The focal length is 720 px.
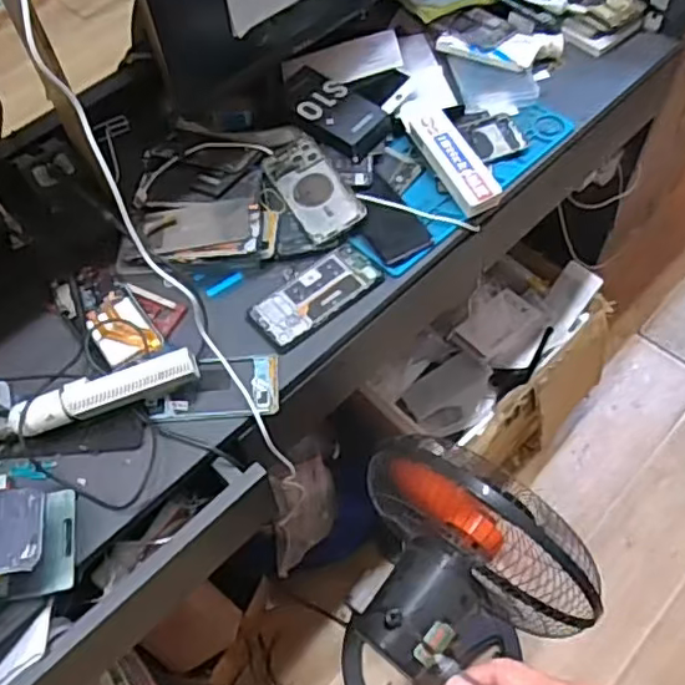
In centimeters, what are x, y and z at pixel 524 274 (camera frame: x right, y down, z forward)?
(36.0, -13.4, 142.4)

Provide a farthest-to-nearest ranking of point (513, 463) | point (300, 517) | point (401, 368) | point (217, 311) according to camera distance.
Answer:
point (513, 463)
point (401, 368)
point (300, 517)
point (217, 311)

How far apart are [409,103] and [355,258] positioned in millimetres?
239

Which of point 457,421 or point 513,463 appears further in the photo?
point 513,463

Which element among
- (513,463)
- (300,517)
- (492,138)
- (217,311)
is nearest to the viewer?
(217,311)

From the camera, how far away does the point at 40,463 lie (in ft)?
2.407

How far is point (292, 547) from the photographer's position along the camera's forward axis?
3.929ft

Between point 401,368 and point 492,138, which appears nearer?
point 492,138

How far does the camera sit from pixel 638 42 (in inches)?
41.63

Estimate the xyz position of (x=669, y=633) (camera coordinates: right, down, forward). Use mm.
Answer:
(602, 536, 1330)

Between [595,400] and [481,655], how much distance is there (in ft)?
1.985

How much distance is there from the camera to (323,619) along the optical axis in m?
1.389

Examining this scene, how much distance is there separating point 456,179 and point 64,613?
0.658 m

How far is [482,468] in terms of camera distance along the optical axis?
94.5 cm

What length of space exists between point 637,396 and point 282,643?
0.909 metres

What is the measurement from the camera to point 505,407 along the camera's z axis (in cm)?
128.2

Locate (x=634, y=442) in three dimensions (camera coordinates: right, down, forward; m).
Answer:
(0.617, 0.212, 1.525)

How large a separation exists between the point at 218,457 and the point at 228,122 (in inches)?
17.71

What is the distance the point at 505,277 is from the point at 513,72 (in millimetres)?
521

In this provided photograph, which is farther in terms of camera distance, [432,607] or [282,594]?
[282,594]

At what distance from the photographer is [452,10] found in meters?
1.026

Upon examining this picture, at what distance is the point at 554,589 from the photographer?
898mm

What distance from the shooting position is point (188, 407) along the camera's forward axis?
779mm
